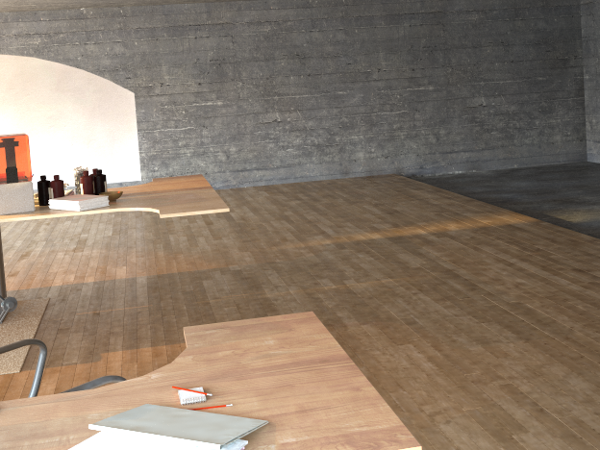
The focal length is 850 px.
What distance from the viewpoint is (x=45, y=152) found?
1132 centimetres

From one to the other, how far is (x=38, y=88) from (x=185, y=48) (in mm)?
2008

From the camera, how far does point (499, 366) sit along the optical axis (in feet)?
13.4

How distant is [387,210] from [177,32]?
13.6ft

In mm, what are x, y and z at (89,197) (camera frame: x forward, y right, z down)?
(5065, -1248, -166)

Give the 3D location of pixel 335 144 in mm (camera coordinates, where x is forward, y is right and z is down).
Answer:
(11726, 487, -1116)

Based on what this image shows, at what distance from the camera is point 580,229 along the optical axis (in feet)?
24.8

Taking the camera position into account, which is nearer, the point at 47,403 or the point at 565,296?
the point at 47,403

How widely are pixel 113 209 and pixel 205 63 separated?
6.58 metres

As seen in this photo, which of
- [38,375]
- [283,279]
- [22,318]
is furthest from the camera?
[283,279]

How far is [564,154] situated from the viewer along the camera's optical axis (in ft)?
40.7

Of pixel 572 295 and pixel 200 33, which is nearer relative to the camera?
pixel 572 295

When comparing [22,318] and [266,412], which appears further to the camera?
[22,318]

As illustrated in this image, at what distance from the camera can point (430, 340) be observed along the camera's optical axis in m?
4.54

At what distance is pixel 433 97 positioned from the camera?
39.0 ft

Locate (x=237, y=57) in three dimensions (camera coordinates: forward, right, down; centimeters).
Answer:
(1128, -85, -226)

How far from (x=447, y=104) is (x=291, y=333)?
33.0 ft

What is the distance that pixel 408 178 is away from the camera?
446 inches

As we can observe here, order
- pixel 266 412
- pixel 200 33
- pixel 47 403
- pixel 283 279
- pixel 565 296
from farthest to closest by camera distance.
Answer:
pixel 200 33 > pixel 283 279 > pixel 565 296 > pixel 47 403 > pixel 266 412

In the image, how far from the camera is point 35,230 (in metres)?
9.14

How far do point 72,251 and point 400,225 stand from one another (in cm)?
300

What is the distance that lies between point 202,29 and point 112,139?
193 centimetres

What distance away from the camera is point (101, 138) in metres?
11.4
